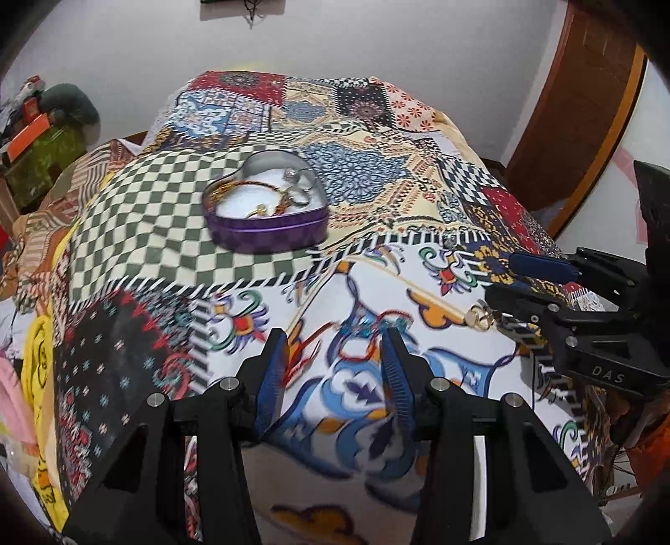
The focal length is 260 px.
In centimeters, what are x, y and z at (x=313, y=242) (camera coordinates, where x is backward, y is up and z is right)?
(-19.6, 2.1, -1.7)

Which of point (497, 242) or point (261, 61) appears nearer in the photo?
point (497, 242)

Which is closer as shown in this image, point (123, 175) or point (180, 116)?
point (123, 175)

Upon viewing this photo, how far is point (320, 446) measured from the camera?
3.40 inches

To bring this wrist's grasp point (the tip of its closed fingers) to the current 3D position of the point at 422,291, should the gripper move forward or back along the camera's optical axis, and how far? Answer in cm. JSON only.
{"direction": "forward", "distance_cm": 2.1}

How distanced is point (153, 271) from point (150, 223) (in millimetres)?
54

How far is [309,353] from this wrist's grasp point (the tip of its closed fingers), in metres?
0.016

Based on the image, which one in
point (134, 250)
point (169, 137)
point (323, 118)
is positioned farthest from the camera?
point (323, 118)

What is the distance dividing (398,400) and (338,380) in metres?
0.035

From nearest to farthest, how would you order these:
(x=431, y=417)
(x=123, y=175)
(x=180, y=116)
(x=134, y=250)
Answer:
(x=431, y=417) → (x=134, y=250) → (x=123, y=175) → (x=180, y=116)

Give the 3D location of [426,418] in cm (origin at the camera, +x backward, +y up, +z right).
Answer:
(-6.5, -4.4, 2.7)

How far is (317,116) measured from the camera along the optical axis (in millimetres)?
533

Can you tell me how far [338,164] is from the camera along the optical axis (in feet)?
0.883

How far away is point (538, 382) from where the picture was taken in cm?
10.4

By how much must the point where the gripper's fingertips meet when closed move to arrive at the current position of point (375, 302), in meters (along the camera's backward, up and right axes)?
(-0.012, 0.017, 0.023)

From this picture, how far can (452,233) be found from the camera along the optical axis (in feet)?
0.658

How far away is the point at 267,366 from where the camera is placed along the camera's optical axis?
87 millimetres

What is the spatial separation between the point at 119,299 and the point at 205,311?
66mm

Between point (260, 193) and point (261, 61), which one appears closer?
point (260, 193)

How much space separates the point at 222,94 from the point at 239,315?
52.4 cm

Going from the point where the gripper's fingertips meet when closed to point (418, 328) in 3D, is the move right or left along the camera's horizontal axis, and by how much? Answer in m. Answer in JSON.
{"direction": "right", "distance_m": 0.046}

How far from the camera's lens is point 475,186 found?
12.42 inches

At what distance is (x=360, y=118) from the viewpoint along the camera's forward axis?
1.883 ft

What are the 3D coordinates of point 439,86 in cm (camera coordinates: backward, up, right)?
(-122.2, 115.7, 65.2)

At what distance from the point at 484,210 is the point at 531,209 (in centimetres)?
175.9

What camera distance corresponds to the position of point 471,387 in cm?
10.9
